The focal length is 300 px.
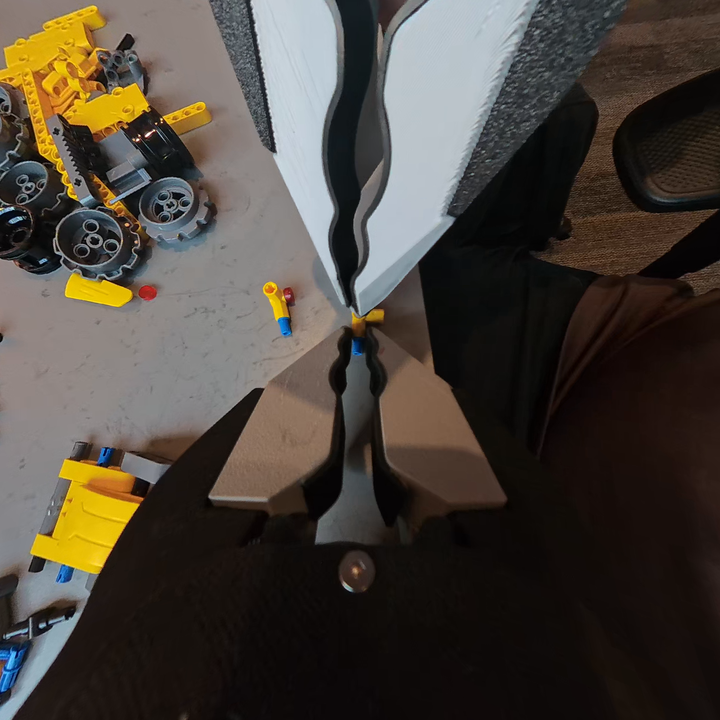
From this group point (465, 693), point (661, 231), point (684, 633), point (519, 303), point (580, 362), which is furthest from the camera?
point (661, 231)

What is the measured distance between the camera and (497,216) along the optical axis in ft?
2.017

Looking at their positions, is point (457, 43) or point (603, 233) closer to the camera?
point (457, 43)

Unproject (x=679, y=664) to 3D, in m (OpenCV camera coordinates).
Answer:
(0.127, 0.122, 0.120)

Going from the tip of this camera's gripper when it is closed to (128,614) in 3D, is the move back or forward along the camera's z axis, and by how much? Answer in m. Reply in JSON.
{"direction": "back", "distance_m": 0.104}

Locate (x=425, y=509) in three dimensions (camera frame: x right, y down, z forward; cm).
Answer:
(1.4, 3.2, 6.6)

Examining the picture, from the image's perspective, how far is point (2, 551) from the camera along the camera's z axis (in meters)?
0.140

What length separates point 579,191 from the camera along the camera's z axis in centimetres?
91.8

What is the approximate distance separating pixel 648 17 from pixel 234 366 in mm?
1869

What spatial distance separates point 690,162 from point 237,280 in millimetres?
262

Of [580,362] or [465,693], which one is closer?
[465,693]

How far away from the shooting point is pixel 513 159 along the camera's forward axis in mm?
516

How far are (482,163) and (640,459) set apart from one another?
6.51 inches

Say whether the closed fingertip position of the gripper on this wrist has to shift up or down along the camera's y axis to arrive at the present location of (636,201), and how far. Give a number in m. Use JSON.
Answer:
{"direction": "up", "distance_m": 0.081}

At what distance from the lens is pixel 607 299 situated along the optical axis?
234mm

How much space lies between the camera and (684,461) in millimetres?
133

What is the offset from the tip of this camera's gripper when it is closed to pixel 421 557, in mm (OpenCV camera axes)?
(11, 49, -101)

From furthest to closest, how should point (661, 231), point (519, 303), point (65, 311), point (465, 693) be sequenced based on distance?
point (661, 231), point (519, 303), point (65, 311), point (465, 693)

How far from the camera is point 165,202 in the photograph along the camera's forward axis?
16.7cm

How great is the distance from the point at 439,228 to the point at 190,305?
13.9 centimetres

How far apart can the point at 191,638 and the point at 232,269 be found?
0.161 metres

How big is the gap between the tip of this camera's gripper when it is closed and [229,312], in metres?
0.072

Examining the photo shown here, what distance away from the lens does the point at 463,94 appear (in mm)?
63

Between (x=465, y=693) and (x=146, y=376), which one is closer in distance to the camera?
(x=465, y=693)

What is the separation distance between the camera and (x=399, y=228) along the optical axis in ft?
0.299

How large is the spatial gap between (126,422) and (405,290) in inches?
6.17

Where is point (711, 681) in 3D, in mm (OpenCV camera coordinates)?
(130, 119, 112)
